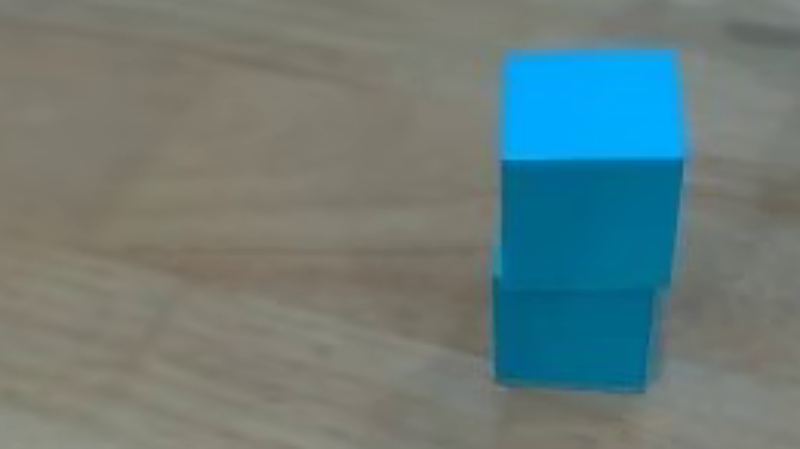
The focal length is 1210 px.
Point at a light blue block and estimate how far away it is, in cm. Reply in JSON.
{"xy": [592, 130], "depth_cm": 19.8}
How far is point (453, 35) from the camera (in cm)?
32.1
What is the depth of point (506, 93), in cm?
20.7
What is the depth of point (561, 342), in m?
0.232
